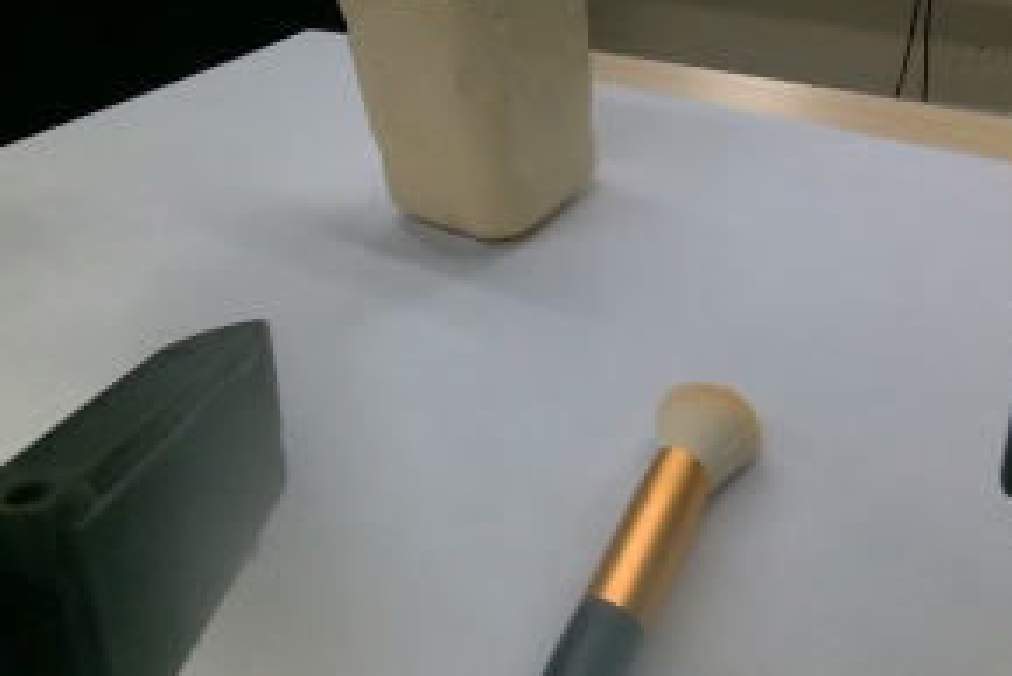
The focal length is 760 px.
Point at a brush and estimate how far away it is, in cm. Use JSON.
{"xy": [705, 415], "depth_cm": 20.8}
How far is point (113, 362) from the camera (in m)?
0.292
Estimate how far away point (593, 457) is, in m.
0.231
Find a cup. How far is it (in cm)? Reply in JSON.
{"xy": [467, 47], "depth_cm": 27.8}
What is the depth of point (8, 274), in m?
0.354
